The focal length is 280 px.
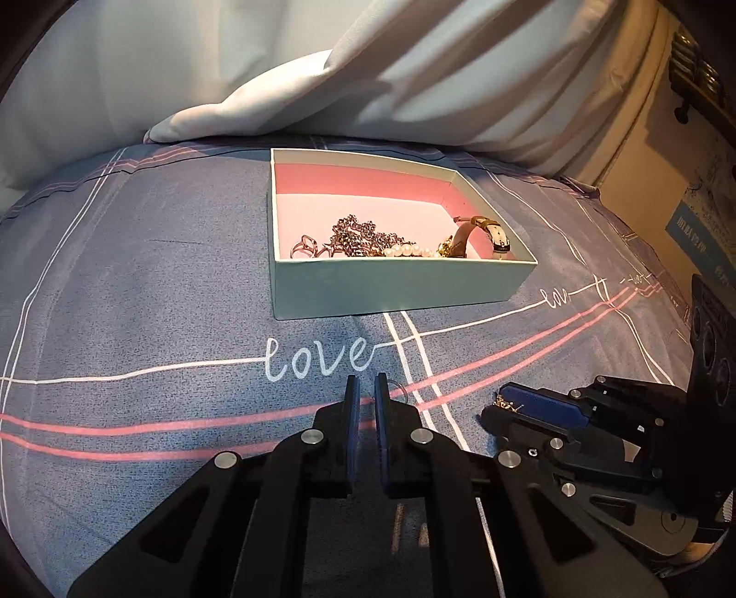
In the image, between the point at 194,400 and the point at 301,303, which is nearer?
the point at 194,400

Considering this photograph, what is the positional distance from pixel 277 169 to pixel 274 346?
16.9cm

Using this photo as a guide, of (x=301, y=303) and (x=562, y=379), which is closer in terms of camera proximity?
(x=301, y=303)

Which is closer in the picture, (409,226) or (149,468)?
(149,468)

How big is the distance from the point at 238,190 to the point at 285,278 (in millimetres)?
161

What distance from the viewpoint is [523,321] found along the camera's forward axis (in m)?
0.217

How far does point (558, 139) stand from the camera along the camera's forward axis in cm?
45.9

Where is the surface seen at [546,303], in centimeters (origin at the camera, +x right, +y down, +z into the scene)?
(17.7, -0.6, 23.9)

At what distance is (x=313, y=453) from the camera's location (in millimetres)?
74

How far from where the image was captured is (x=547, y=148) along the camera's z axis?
489mm

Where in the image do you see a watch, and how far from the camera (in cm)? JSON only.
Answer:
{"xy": [488, 232], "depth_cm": 19.4}

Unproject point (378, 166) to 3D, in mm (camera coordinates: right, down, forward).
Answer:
(11, -141, 254)

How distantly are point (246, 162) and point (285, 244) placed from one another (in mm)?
156

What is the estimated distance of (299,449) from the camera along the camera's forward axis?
7.3cm

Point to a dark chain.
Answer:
[363, 232]

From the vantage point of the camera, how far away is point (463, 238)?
23.0 cm

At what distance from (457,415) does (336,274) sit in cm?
10.6

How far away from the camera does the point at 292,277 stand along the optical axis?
0.459 ft

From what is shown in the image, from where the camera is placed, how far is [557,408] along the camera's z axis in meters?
0.129
